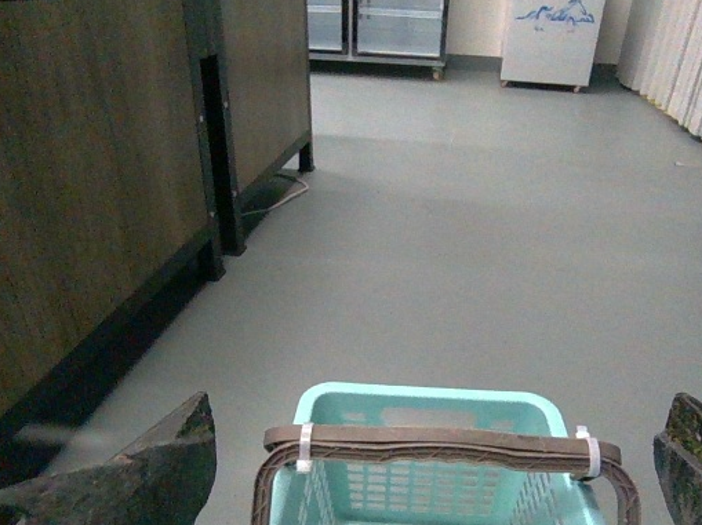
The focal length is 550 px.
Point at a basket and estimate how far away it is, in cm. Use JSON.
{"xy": [437, 506], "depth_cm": 66.6}
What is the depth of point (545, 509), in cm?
55.3
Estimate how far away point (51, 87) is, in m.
0.69
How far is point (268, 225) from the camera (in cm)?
146.0
